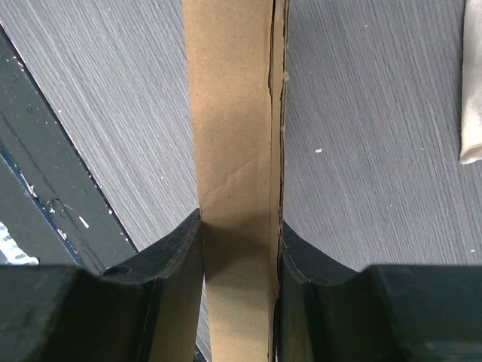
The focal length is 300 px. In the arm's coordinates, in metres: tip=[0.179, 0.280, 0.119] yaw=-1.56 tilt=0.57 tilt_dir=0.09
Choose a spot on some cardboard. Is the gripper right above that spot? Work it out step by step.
Cardboard: at (235, 37)
Spot straight below the gripper: (236, 216)
Error right in the image ~ 0.001 m
Error up in the image ~ 0.077 m
Image right, in the arm's axes = (cos(yaw), sin(yaw)) = (cos(-1.56), sin(-1.56)) = (0.011, -1.000)
Image up, in the arm's axes = (-sin(yaw), cos(yaw)) = (1.000, 0.011)
Move = error right * image right + error up * image up = 0.001 * (0.011, -1.000) + 0.077 * (1.000, 0.011) = (0.077, 0.000) m
New position = tip + move = (0.179, 0.280) + (0.077, 0.000) = (0.256, 0.280) m
Length of the move = sqrt(0.077**2 + 0.000**2) = 0.077 m
Lined up (within 0.02 m)? 0.077 >= 0.02, so no
